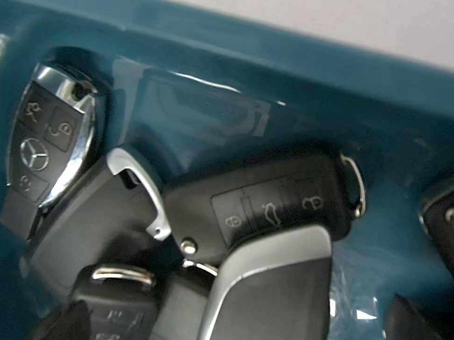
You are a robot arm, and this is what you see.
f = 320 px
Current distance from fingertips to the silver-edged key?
0.8 centimetres
